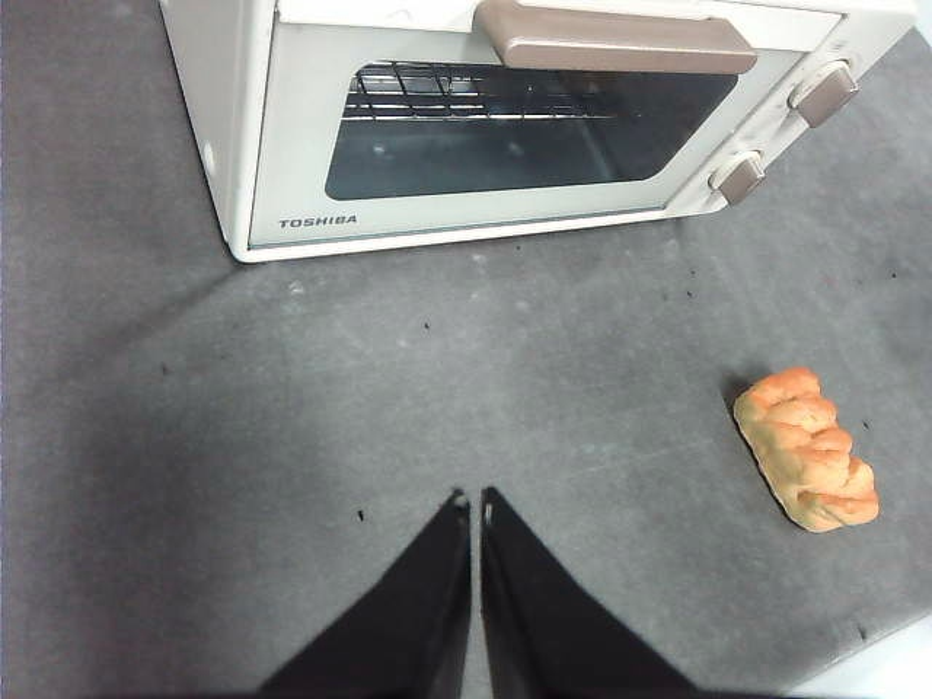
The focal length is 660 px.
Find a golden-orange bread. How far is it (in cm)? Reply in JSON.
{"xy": [823, 487], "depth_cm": 40.3}
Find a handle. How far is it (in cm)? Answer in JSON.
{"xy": [532, 37], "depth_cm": 24.0}
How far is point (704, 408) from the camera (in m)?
0.453
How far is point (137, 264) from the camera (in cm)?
35.5
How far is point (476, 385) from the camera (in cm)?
39.6
